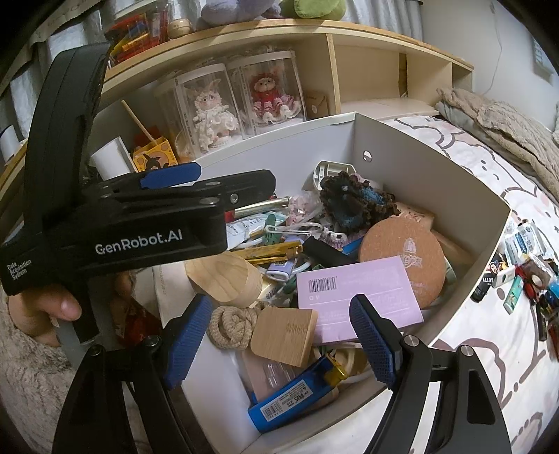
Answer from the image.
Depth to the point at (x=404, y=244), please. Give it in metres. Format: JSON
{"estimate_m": 0.185}
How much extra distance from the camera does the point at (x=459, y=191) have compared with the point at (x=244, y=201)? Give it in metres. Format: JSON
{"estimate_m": 0.069}
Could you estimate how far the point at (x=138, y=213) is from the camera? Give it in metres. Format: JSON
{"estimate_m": 0.068}
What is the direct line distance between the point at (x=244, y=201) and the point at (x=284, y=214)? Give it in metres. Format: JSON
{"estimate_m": 0.164}
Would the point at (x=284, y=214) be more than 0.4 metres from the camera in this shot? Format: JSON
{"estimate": false}
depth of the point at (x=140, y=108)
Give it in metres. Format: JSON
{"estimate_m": 0.428}
